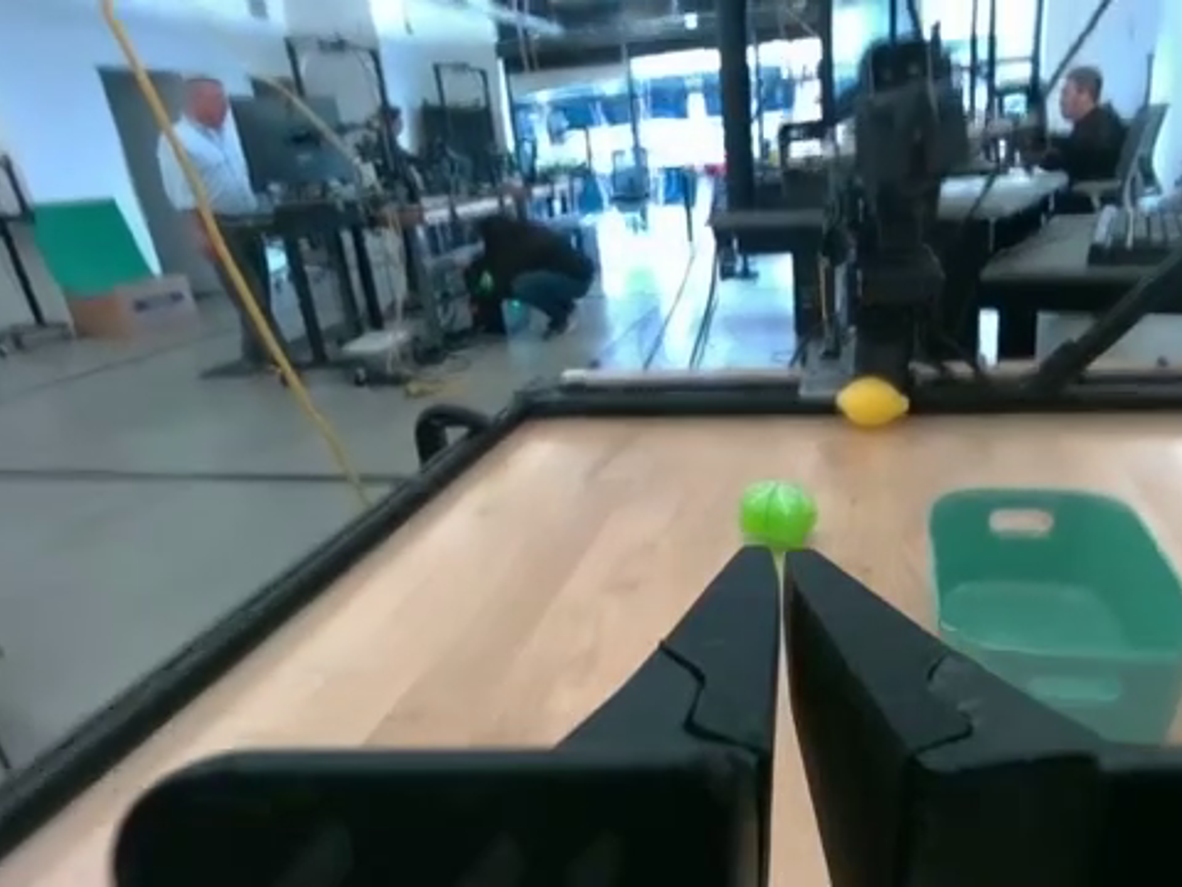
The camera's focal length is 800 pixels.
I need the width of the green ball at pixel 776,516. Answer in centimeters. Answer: roughly 4.7 centimeters
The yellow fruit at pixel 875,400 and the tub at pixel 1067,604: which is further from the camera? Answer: the yellow fruit
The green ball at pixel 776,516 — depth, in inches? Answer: roughly 19.3 inches
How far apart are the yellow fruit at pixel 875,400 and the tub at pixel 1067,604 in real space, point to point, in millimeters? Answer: roughly 306 millimeters
